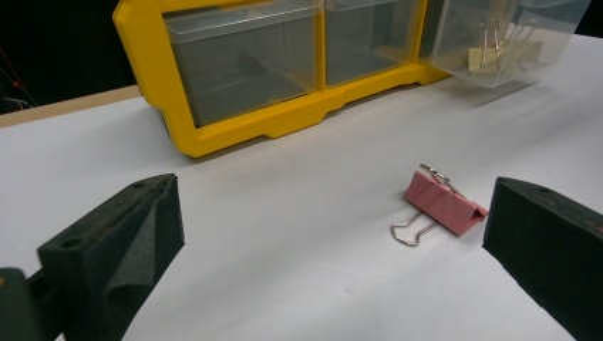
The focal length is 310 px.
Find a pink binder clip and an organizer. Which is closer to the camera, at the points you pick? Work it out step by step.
Pink binder clip: pixel (455, 213), depth ≈ 17.8 cm
Organizer: pixel (504, 37), depth ≈ 25.6 cm
Compare the depths: 17.8 < 25.6
Closer: pink binder clip
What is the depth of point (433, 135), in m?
0.267
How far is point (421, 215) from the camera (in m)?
0.195
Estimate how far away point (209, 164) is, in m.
0.248
